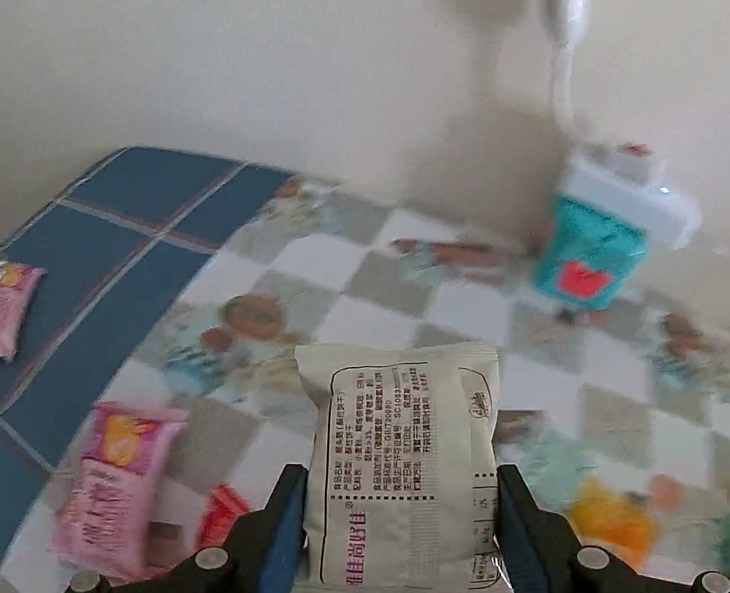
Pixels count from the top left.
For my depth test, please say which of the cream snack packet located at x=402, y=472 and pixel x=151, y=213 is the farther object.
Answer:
pixel x=151, y=213
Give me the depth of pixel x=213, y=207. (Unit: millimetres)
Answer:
418 mm
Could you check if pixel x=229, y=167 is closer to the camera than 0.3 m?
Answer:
no
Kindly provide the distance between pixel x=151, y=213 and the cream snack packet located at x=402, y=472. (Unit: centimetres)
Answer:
40.7 cm
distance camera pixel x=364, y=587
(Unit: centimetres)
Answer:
9.0 cm
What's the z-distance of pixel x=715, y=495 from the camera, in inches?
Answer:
9.1 in
